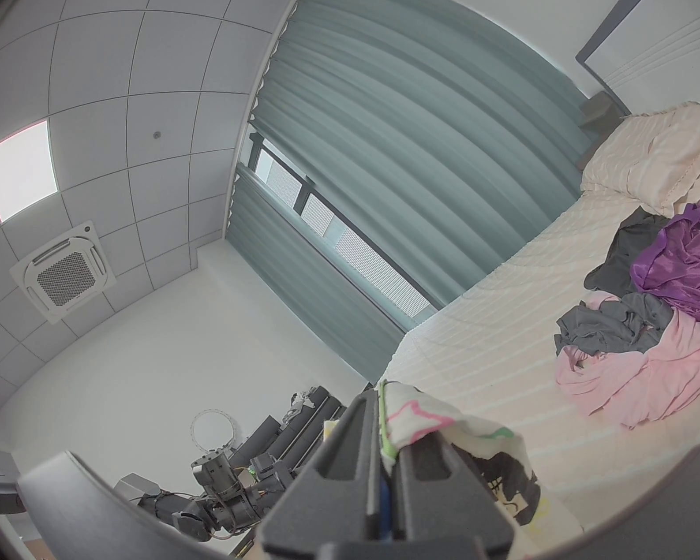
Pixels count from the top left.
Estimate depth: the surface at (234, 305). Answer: 2.86 metres
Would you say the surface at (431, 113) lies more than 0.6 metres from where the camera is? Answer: Yes
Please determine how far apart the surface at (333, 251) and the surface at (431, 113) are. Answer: 1.43 metres
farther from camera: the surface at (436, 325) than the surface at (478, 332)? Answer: Yes
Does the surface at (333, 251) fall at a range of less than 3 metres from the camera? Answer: Yes
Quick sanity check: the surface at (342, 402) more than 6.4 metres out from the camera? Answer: No
